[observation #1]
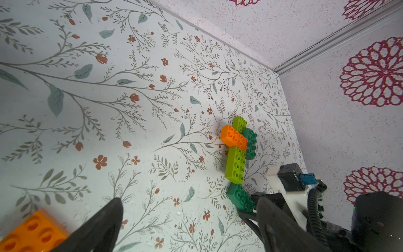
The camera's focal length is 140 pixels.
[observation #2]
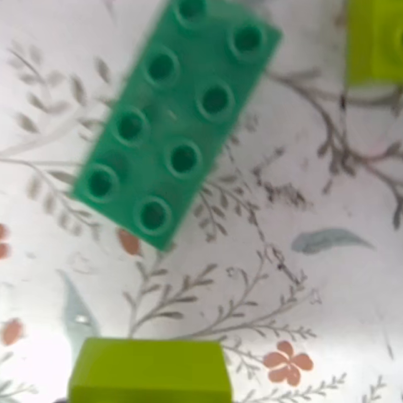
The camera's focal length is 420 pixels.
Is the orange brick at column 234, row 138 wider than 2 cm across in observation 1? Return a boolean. True
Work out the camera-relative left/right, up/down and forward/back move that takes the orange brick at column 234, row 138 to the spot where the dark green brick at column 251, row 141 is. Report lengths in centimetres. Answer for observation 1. 4.7 right, 1.1 down, 2.8 forward
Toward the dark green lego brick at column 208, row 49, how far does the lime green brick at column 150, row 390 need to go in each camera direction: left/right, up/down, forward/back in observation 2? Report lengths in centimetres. 1.6 right, 7.0 up, 3.3 forward
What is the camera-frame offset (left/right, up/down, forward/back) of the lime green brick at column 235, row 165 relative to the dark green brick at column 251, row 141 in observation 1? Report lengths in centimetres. 5.1 left, 4.0 down, 4.7 back
